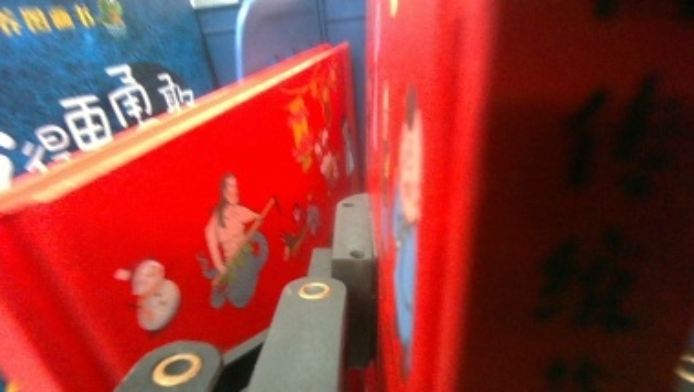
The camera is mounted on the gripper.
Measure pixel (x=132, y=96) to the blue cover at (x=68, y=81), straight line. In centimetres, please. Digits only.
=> 2.7
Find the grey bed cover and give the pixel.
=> can't see any grey bed cover
